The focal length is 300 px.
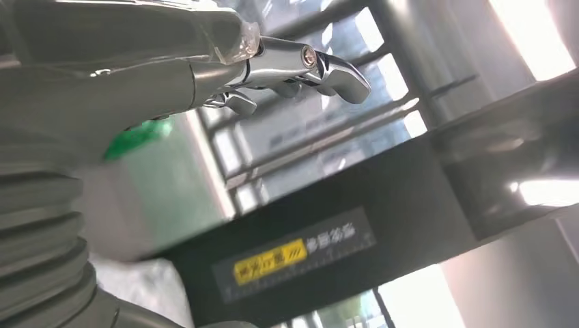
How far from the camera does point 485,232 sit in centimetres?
32.6
